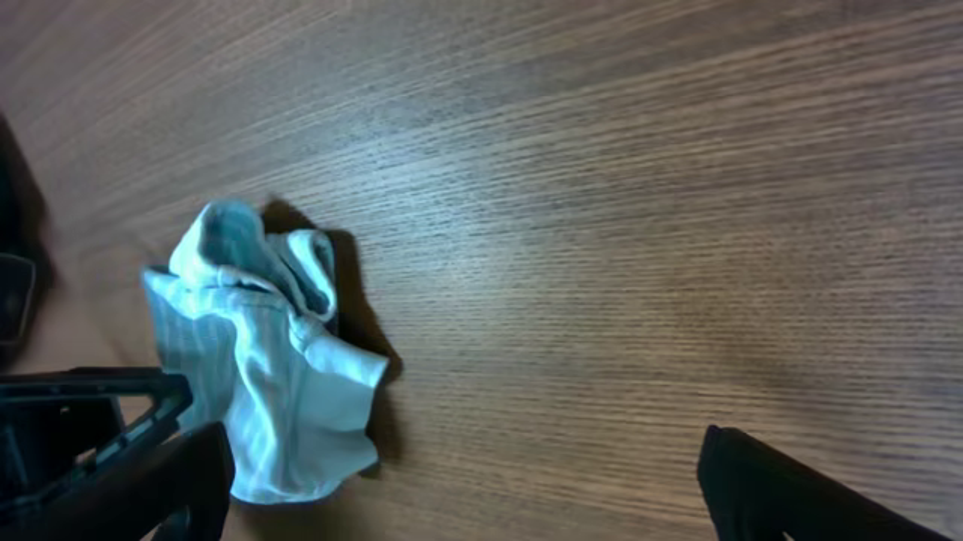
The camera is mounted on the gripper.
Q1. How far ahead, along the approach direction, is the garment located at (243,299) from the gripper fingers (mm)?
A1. 117 mm

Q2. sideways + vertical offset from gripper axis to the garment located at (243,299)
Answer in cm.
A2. left: 10.4 cm and down: 3.0 cm

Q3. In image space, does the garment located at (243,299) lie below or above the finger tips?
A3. above

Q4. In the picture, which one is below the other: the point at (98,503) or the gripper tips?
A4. the point at (98,503)

